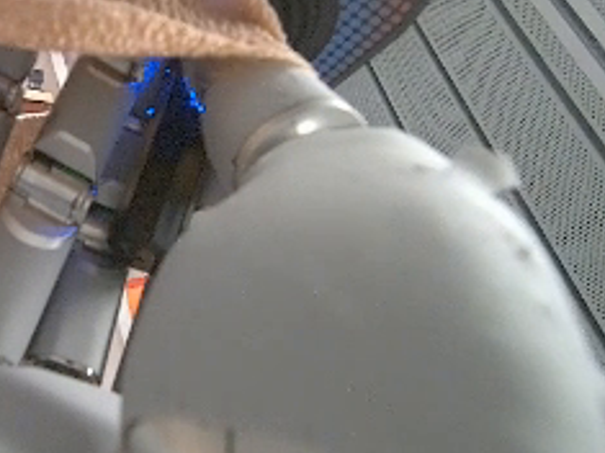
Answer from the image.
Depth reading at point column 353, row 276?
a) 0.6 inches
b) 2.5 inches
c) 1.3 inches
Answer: b)
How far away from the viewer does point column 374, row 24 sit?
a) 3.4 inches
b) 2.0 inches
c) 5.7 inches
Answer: c)
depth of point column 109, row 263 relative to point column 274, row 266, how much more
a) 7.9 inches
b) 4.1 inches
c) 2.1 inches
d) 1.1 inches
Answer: c)
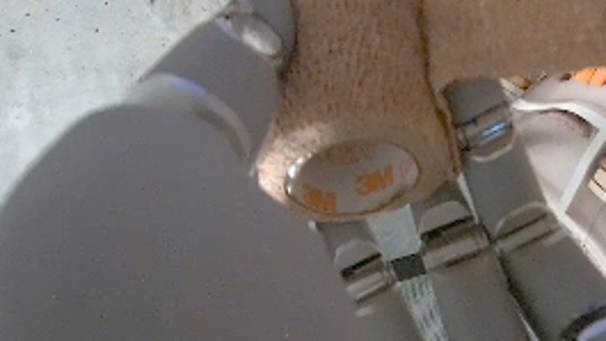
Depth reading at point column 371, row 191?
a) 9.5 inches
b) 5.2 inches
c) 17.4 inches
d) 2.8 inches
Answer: b)
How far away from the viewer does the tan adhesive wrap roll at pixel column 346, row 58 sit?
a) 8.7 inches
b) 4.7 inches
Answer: b)
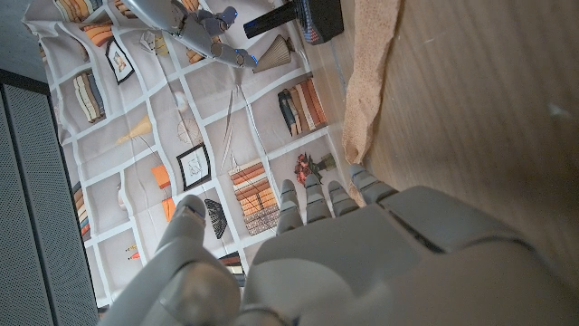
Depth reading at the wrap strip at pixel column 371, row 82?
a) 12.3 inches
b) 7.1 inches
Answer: b)
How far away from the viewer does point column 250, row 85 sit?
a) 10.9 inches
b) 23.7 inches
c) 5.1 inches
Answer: b)
